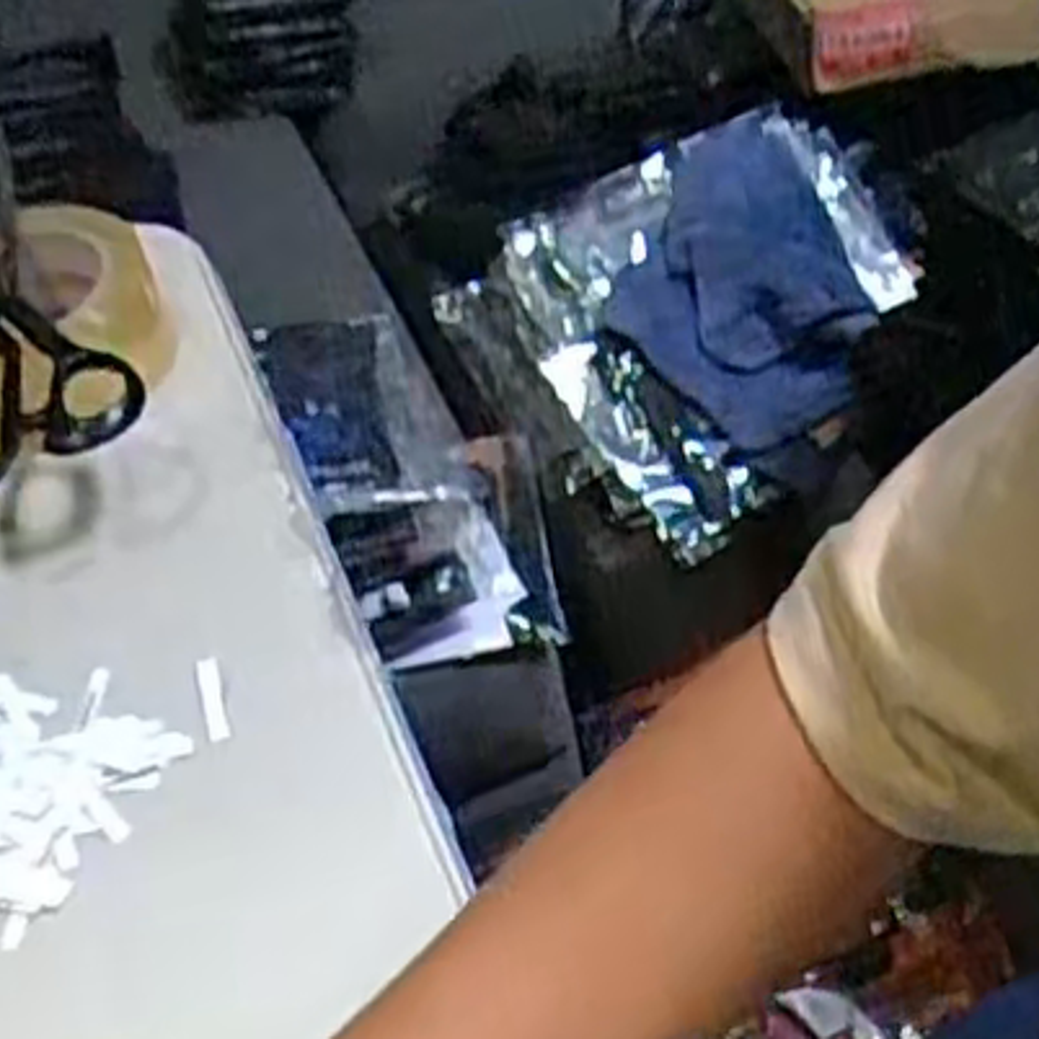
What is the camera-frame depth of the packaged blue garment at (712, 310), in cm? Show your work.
Edges: (564, 408), (909, 220)
True size across the line of sight ≈ 29.1 cm
Size in pixels = sqrt((909 - 564)^2 + (408 - 220)^2) = 393 px
Focal length ≈ 1560 px
Distance = focal length * true size / size in pixels = 1560 * 29.1 / 393 = 115.5 cm
